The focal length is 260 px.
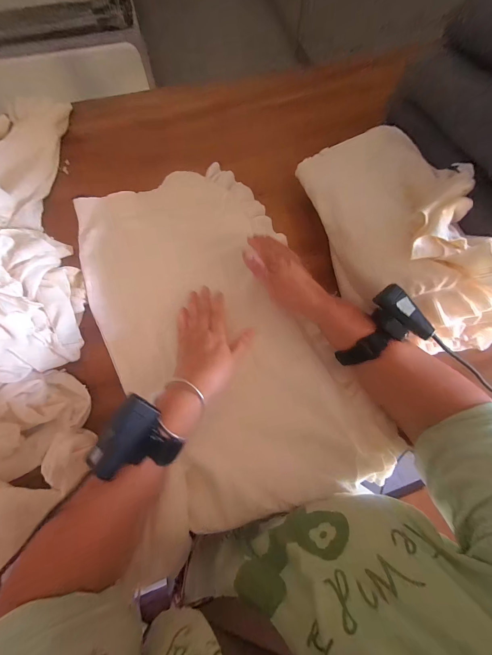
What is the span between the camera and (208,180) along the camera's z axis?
1.488 feet

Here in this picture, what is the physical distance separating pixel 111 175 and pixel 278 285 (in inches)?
17.70

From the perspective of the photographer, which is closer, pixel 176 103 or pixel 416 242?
pixel 416 242

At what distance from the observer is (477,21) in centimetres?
37.9

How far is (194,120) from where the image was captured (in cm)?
55.4

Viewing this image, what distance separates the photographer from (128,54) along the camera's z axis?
3.217 feet

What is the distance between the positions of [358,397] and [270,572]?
0.685 feet

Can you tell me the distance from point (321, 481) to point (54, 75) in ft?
5.26

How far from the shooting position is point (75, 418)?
0.33 meters

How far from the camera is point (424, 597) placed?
0.18 m

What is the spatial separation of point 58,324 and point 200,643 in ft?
1.21

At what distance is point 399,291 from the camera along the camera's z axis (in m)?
0.29

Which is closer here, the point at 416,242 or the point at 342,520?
the point at 342,520

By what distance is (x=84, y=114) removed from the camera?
0.50 metres

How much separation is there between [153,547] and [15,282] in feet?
1.22

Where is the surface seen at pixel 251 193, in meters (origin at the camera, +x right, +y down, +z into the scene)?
(0.009, -0.238, 0.460)

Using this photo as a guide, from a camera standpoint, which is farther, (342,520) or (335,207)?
(335,207)

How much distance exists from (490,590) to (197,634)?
0.705 ft

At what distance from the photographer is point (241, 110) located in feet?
1.80

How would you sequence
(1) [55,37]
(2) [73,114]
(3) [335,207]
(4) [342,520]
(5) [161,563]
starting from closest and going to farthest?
(4) [342,520] < (5) [161,563] < (3) [335,207] < (2) [73,114] < (1) [55,37]

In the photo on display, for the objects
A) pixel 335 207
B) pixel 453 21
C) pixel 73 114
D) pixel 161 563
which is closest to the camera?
pixel 161 563

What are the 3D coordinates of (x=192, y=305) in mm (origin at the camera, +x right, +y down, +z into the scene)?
(-77, -32, 371)

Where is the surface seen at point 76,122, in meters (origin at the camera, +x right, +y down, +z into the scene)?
(-0.319, -0.387, 0.489)
